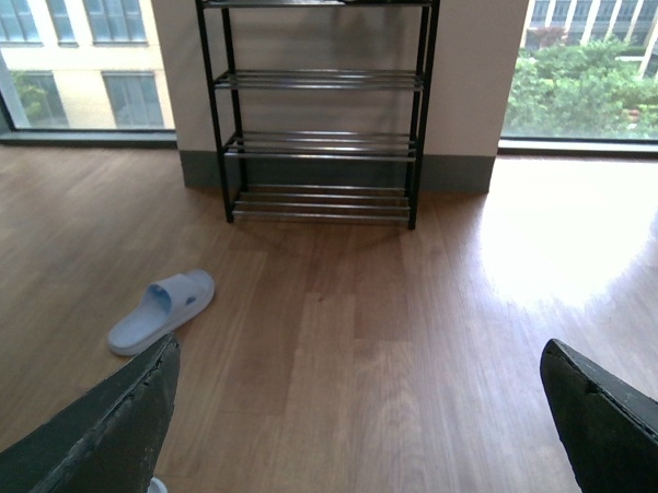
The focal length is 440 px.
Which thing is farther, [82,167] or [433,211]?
[82,167]

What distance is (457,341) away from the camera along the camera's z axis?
31.34 inches

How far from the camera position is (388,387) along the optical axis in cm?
71.2

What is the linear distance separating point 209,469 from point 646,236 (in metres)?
1.16

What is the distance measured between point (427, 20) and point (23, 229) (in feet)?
3.93

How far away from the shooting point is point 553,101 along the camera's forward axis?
64.18 inches

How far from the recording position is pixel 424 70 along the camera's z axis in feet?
3.48

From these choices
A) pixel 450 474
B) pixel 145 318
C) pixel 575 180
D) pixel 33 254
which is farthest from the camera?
pixel 575 180

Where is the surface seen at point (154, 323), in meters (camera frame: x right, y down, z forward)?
(-0.328, 0.144, 0.813)

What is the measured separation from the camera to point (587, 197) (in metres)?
1.31

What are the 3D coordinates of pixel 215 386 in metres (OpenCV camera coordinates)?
(-0.189, 0.232, 0.716)

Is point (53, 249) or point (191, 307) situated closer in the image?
point (191, 307)

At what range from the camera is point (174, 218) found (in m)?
1.23

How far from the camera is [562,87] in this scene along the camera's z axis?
160.3cm

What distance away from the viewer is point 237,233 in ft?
3.75

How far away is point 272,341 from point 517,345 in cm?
44.6

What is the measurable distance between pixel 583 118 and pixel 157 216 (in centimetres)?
156.3

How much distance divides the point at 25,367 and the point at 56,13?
4.458ft

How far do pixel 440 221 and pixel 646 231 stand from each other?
53.0 cm

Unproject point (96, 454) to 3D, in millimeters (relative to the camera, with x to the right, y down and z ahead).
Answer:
(-37, 33, 67)

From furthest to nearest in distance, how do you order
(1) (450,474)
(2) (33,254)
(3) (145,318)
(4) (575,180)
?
(4) (575,180)
(2) (33,254)
(3) (145,318)
(1) (450,474)

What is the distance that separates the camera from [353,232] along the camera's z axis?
1142 mm

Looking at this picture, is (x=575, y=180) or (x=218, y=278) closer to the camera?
(x=218, y=278)
